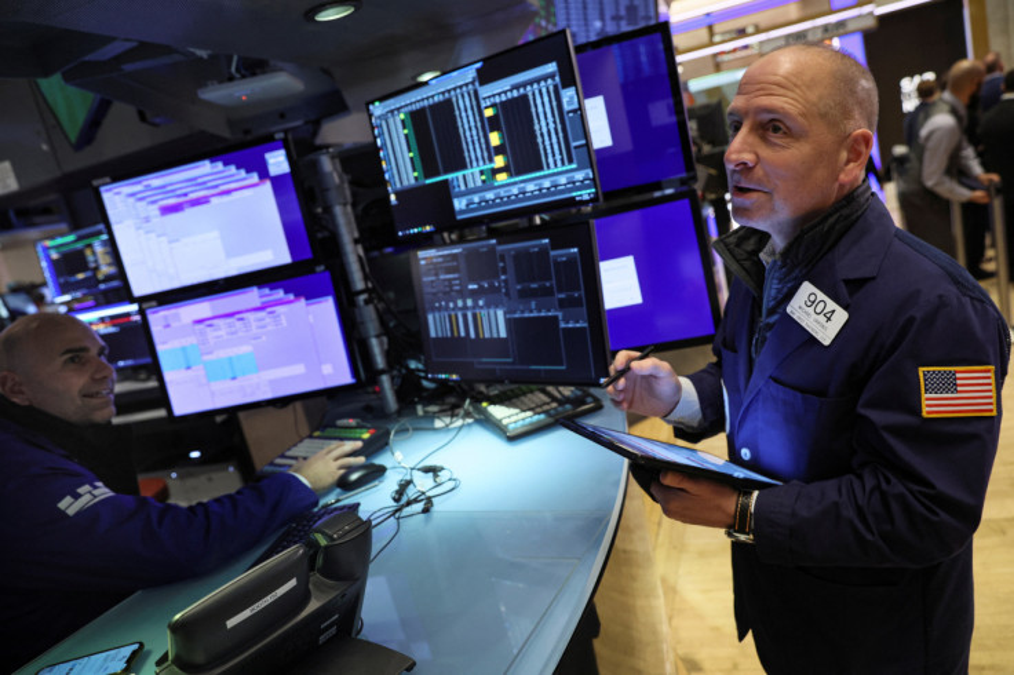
Where along the depth axis is the black keyboard at <329, 437>, counting from the camera?

5.7 ft.

Is the camera more than 11 ft away from the computer monitor at <487, 141>? Answer yes or no.

No.

I need the actual distance from the tablet at <670, 455> to the computer monitor at <487, 141>, not the on-screen one.

2.4 ft.

Estimate the camera's range to the white badge at <817, 313>.

3.4 ft.

The black keyboard at <329, 437> to the white badge at <817, 313>, how far?

3.6 ft.

i need the depth for the tablet at <670, 455>

3.6 ft.

